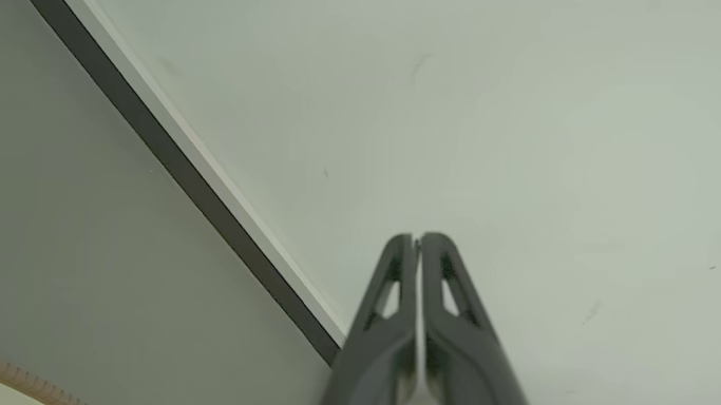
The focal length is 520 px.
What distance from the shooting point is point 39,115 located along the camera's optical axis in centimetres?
55.3

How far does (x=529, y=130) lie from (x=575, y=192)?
0.103m

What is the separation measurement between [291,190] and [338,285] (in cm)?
17.9

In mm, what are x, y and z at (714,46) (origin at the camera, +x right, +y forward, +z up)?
(346, 469, 152)

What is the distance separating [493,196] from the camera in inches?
24.72

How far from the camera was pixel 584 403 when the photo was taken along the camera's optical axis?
83.4 cm

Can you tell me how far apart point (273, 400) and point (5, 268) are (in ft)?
1.233

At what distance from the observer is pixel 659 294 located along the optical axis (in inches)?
26.22

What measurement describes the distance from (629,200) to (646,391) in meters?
0.380

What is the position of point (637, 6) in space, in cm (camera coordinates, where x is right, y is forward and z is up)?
(26.4, 46.3, 18.7)

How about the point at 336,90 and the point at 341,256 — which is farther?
the point at 341,256

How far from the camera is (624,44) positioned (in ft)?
1.598

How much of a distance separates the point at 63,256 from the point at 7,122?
5.63 inches

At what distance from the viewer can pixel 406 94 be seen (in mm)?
571

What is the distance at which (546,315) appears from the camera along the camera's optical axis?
733 millimetres

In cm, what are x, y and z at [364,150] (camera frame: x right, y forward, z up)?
(0.4, 62.8, 6.4)

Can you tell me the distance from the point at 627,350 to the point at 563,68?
18.19 inches

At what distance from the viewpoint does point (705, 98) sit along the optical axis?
50.0cm

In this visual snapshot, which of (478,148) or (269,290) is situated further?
(269,290)

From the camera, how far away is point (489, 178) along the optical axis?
61.4cm
